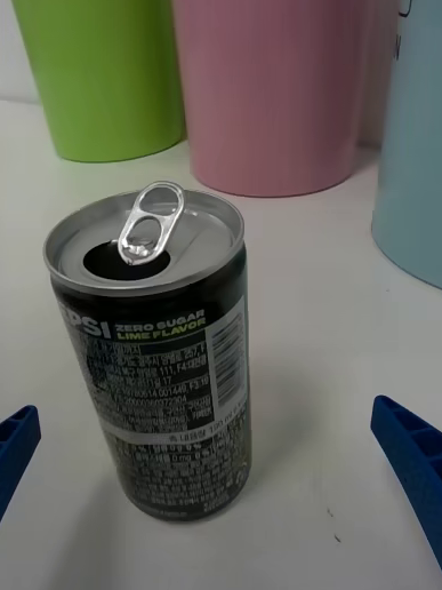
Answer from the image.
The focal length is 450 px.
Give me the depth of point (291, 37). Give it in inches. Close to 11.5 inches.
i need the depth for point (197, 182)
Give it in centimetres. Point (197, 182) sits about 39.9 centimetres away.
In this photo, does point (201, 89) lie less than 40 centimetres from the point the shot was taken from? yes
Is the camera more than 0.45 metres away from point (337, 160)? no
